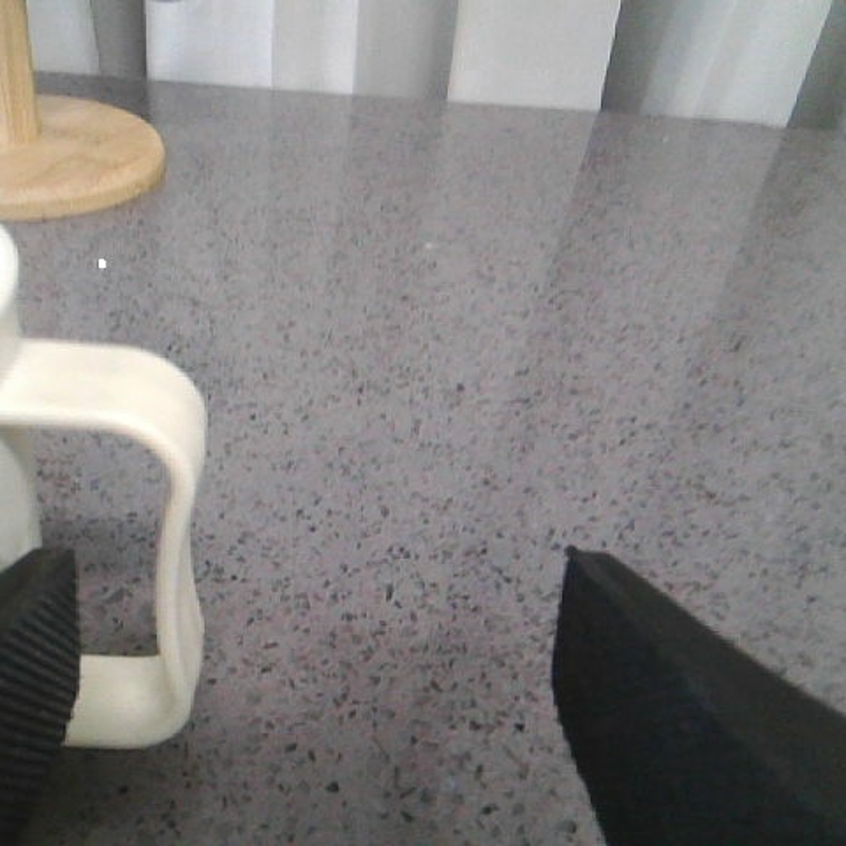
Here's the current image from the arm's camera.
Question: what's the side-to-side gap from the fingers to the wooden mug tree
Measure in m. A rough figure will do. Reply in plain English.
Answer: The arm's lateral step to align the jaws with the wooden mug tree is 0.13 m to the left.

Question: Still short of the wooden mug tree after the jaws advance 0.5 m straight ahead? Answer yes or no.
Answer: No.

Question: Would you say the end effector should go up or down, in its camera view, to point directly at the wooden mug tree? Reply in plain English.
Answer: As shown by the wrist cam, the gripper reaches the wooden mug tree in aim by moving up.

